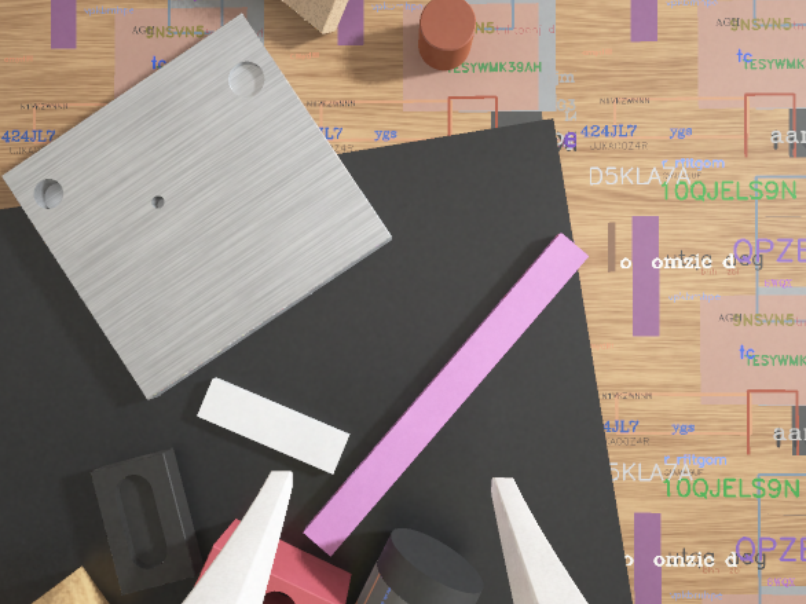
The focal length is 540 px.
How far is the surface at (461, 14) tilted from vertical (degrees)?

90°

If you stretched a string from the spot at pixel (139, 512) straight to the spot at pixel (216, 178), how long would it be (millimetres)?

178 mm

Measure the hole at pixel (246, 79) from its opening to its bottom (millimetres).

3 mm

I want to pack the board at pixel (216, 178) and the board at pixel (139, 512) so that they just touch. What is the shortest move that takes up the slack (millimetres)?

28 mm

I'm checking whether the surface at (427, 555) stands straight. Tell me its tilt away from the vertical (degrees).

0°

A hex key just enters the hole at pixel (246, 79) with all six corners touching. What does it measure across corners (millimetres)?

19 mm

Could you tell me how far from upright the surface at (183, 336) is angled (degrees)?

90°

